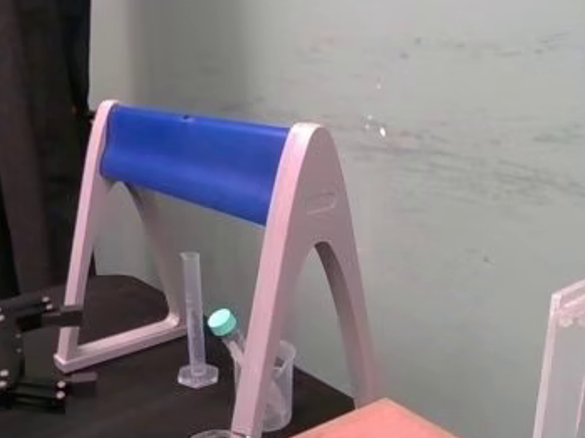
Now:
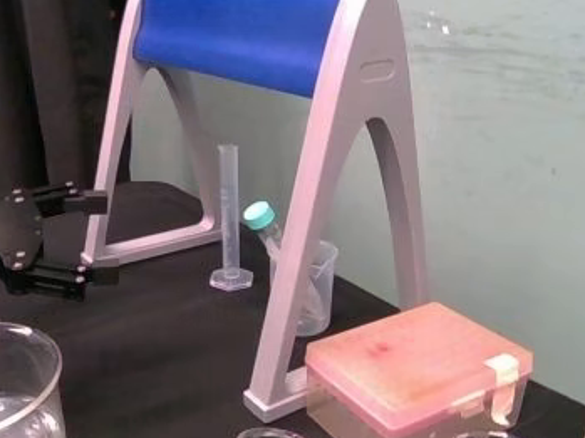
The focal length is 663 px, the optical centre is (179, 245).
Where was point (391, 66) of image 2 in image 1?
[332, 198]
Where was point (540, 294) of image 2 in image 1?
[484, 372]
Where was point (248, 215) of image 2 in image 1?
[212, 322]
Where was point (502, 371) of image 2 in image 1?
out of view
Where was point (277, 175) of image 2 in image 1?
[236, 259]
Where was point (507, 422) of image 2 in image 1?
out of view
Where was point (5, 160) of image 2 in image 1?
out of view
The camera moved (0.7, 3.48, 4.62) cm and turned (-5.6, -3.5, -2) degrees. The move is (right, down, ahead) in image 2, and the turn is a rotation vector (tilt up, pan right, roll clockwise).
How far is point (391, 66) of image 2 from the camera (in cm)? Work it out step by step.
Same point in image 1: (332, 198)
Lens distortion: small
Corrected for the turn = (332, 198) rotated by (5.6, 3.5, 2) degrees = (380, 137)
Disparity in y = 137 - 66 = 71 px
Pixels from centre = 137 - 245 = -108 px
Depth = (focal length * move down - pixels from centre * move ahead) / disparity = (663 * 3.48 - (-108) * 4.62) / 71 = (2307.24 - (-498.96)) / 71 = 2806.2 / 71 = 39.5 cm
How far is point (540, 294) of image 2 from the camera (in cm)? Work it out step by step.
Same point in image 1: (484, 372)
Lens distortion: small
Corrected for the turn = (484, 372) rotated by (5.6, 3.5, 2) degrees = (526, 320)
Disparity in y = 320 - 294 = 26 px
Pixels from centre = 320 - 245 = 75 px
Depth = (focal length * move down - pixels from centre * move ahead) / disparity = (663 * 3.48 - 75 * 4.62) / 26 = (2307.24 - 346.5) / 26 = 1960.74 / 26 = 75.4 cm
